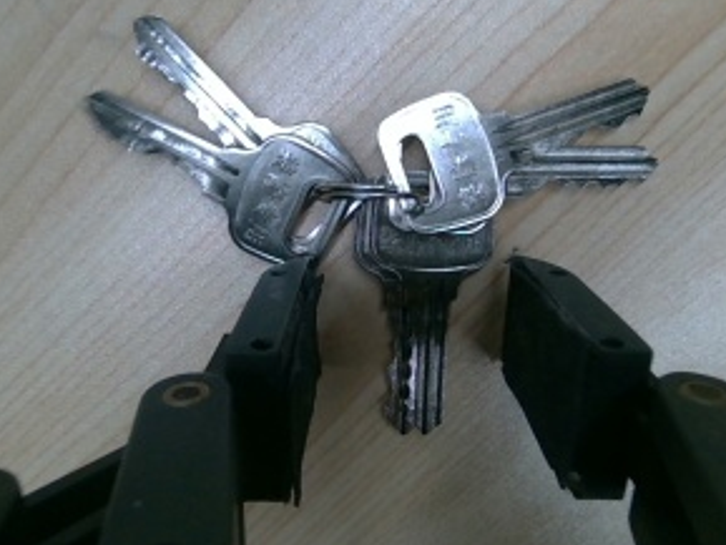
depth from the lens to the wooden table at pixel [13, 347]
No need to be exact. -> 4 inches
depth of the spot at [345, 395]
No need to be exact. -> 4 inches
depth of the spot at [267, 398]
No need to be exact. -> 3 inches
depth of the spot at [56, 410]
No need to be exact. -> 4 inches
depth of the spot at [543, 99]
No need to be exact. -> 4 inches
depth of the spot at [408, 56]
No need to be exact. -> 4 inches
